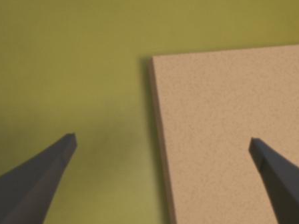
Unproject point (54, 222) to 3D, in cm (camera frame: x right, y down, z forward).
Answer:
(-7.8, 9.1, 19.6)

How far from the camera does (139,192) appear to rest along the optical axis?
0.209 metres

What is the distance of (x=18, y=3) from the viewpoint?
207 millimetres

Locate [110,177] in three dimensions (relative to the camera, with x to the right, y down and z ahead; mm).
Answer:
(-33, 57, 206)

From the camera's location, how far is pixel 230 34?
238 millimetres

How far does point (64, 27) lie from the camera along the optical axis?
21.2cm

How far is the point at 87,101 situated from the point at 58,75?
3.4cm

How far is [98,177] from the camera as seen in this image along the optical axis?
0.671 feet

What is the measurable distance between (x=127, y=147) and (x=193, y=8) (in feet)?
0.503

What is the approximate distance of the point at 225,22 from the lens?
23.8 centimetres

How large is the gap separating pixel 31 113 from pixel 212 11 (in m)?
0.199

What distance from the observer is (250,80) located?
209mm

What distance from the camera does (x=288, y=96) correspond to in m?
0.213

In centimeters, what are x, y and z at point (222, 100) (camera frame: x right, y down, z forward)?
(6.4, -1.0, 20.2)

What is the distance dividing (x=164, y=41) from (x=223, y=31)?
6.4 cm

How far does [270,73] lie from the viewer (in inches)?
8.37
